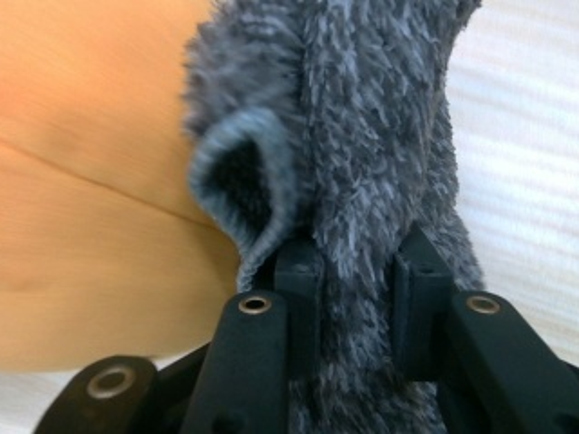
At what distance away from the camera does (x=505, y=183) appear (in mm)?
161

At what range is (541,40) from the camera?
0.179 metres

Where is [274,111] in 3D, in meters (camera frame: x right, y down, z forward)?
(-0.003, -0.022, 0.083)

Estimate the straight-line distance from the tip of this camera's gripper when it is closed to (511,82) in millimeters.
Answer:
128

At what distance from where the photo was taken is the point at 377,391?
0.082 metres

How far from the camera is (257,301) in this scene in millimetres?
74

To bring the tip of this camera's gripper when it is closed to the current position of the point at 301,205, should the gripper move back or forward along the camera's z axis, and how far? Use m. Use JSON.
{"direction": "back", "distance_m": 0.028}

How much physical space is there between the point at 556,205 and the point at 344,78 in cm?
13.0

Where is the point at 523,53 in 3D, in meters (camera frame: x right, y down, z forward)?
(0.110, -0.077, 0.177)

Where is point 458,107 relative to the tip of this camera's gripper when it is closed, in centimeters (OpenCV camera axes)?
(6.1, -5.8, 6.0)

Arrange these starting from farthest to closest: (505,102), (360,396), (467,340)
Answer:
1. (505,102)
2. (360,396)
3. (467,340)

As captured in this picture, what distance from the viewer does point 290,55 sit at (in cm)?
8.1

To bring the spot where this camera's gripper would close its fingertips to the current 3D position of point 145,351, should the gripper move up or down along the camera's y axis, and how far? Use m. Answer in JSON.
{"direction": "down", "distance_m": 0.040}

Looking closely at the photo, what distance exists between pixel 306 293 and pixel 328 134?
3.2 centimetres

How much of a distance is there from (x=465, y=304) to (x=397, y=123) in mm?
37

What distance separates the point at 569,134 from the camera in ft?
0.541

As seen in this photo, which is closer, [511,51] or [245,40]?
[245,40]

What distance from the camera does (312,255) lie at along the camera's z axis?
0.080m

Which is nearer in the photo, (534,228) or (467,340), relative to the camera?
(467,340)

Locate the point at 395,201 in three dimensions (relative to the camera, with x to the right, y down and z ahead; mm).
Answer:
(22, -3, 80)

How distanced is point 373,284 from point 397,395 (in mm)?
25

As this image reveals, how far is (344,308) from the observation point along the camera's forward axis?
8.1 centimetres

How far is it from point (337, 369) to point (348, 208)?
3.4 cm

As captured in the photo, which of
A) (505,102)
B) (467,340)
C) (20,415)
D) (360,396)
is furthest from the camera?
(505,102)

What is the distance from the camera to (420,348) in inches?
2.97

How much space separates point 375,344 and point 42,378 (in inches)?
5.37

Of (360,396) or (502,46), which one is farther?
(502,46)
